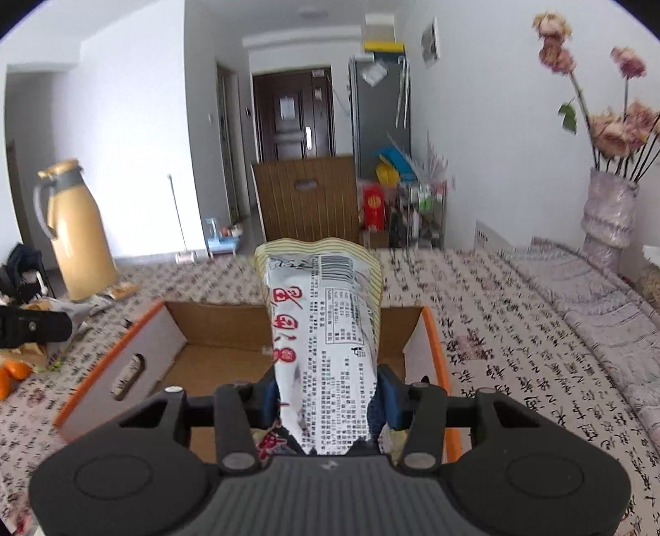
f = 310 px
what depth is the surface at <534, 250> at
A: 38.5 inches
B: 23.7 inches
B

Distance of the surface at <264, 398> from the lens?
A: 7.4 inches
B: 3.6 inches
B

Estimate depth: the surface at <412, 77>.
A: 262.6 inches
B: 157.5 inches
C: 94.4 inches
C

